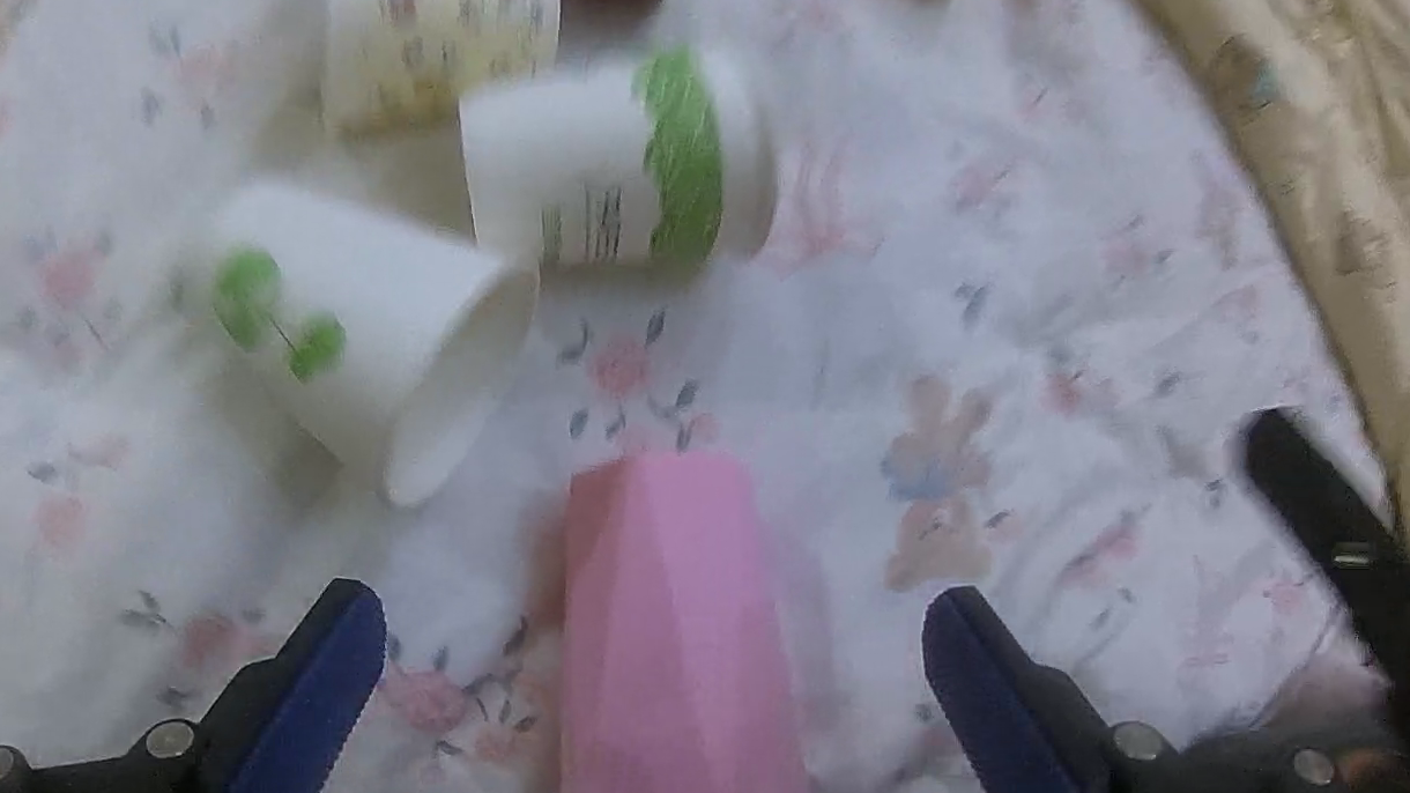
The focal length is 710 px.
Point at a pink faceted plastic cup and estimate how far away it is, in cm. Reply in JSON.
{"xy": [682, 736], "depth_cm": 15.3}
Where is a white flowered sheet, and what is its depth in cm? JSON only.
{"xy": [1016, 309], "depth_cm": 27.3}
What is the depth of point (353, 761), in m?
0.182
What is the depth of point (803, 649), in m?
0.221
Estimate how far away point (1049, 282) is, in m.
0.279
